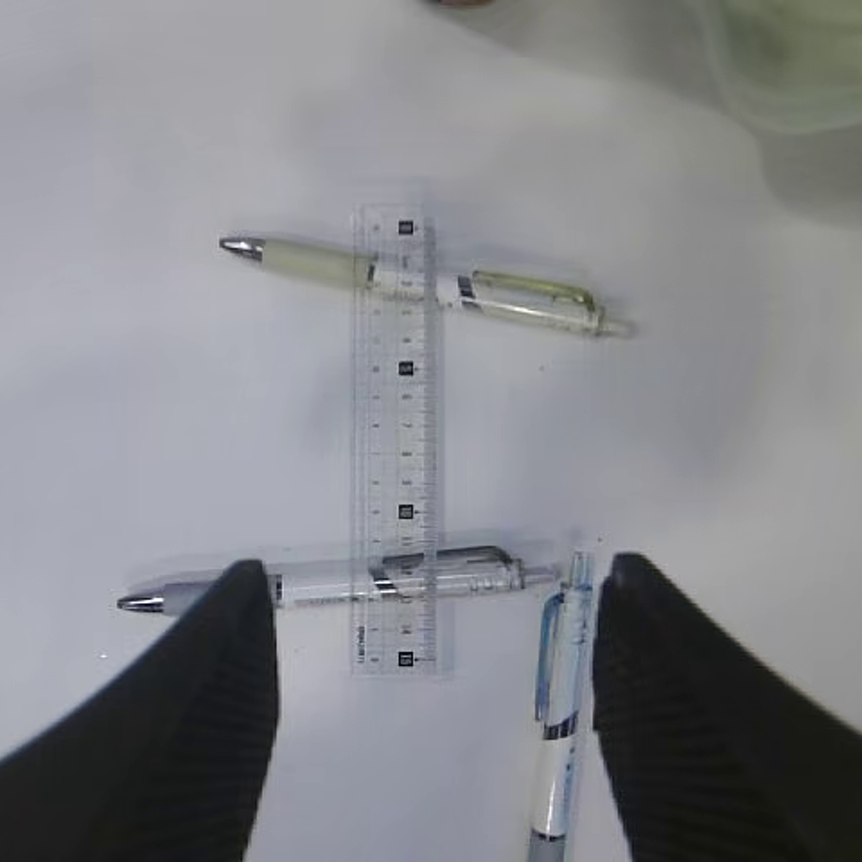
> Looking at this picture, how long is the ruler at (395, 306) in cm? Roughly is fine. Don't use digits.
seventeen centimetres
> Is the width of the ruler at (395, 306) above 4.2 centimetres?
nope
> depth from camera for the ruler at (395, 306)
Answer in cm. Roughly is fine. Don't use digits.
thirty-two centimetres
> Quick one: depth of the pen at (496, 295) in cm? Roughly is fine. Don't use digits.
thirty-one centimetres
